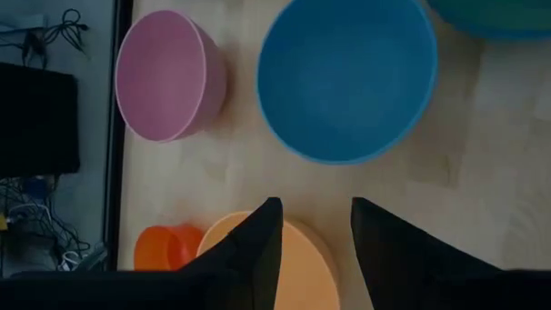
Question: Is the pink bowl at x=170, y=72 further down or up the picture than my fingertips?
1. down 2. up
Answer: 2. up

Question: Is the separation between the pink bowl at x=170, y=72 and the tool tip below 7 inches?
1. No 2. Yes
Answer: 1. No

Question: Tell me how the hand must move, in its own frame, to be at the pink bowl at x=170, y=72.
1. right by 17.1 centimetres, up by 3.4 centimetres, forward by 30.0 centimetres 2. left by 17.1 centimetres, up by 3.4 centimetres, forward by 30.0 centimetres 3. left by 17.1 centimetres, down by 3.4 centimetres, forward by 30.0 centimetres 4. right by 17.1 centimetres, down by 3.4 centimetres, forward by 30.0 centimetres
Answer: 2. left by 17.1 centimetres, up by 3.4 centimetres, forward by 30.0 centimetres

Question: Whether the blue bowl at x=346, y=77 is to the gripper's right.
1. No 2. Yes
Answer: 2. Yes

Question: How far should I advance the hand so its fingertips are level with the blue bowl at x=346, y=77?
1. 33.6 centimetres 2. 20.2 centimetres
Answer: 2. 20.2 centimetres

